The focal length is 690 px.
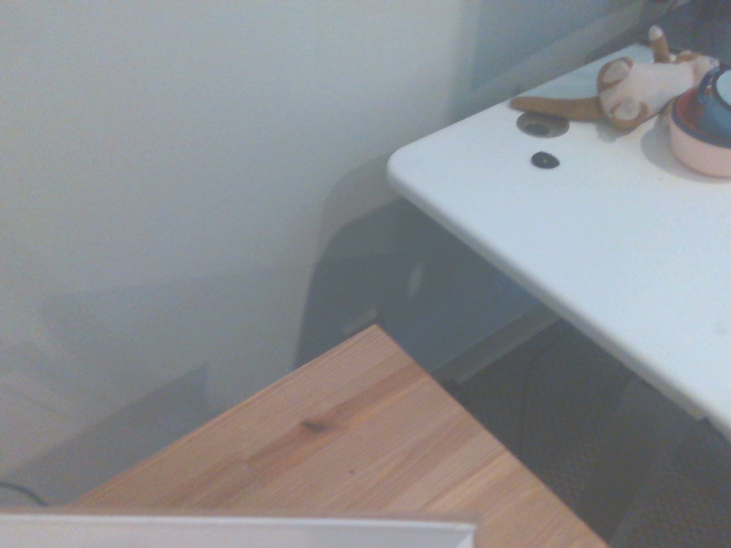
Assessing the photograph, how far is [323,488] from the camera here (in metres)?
0.56

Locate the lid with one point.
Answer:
(229,531)

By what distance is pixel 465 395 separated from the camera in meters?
1.52
